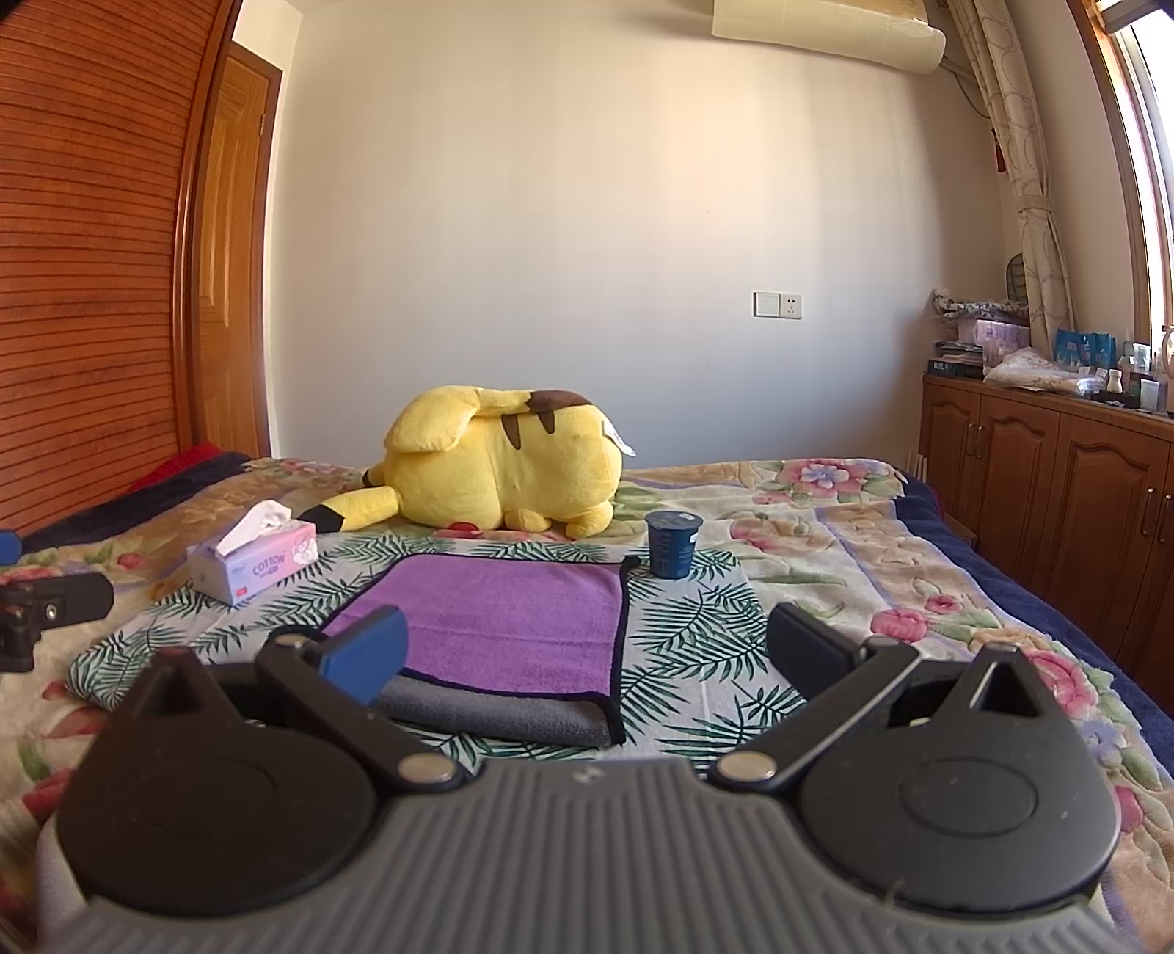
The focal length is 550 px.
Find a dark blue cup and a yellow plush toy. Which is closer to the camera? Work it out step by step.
Dark blue cup: at (672, 544), depth ≈ 61.2 cm
Yellow plush toy: at (508, 469), depth ≈ 82.6 cm
Depths: 61.2 < 82.6
Closer: dark blue cup
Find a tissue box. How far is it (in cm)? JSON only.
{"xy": [254, 561], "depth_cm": 52.5}
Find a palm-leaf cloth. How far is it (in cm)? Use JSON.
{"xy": [688, 646], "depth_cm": 47.5}
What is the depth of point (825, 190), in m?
1.563
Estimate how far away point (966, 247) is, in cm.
153.4
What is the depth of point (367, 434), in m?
1.922
